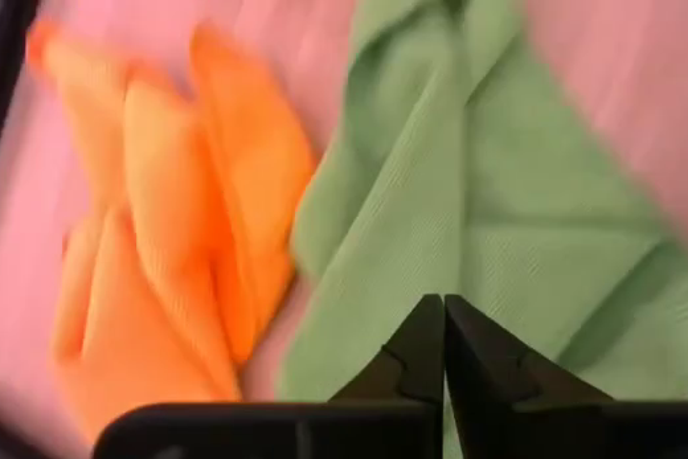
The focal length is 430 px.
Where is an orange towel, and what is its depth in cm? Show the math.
Position in the image: (176, 238)
Endpoints: (70, 231), (296, 210)
Size in pixels = sqrt((296 - 70)**2 + (231 - 210)**2) = 227 px
Physical size ~ 11.6 cm
Depth = focal length * physical size / size in pixels = 430 * 11.6 / 227 = 22.0 cm
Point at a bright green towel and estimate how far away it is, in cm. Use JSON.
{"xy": [508, 226], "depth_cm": 18.2}
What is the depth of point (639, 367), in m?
0.163
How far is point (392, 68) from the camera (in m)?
0.190
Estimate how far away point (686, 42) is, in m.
0.183
